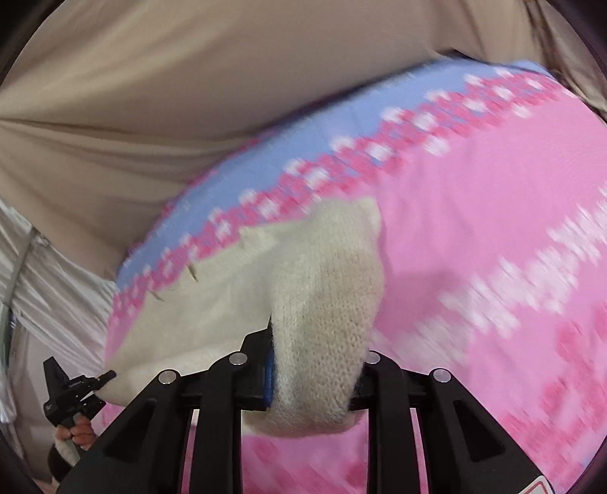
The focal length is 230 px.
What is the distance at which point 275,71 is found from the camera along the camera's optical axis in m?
0.35

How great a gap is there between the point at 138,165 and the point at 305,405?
0.73m

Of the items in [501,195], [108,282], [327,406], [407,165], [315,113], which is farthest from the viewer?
[108,282]

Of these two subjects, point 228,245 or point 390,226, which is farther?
point 228,245

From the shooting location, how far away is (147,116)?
382mm

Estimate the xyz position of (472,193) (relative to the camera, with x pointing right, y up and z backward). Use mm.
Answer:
(192, 71, -213)

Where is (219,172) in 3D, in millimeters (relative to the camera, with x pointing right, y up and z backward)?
(-240, 233, -602)

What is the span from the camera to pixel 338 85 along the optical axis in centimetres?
39.6

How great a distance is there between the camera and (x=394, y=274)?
23.4cm

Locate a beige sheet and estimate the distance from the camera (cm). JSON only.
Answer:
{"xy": [152, 95], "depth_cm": 33.6}

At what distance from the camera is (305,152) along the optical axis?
407 millimetres

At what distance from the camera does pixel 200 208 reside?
531 millimetres

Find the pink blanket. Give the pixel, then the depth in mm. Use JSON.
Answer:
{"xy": [474, 228], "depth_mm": 198}

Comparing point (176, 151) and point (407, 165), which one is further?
point (176, 151)

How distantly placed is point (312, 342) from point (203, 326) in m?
0.30

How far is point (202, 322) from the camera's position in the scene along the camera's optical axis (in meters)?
0.34

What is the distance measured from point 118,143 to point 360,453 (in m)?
0.76

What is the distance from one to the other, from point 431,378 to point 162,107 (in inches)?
23.54

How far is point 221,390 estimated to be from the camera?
6.1cm
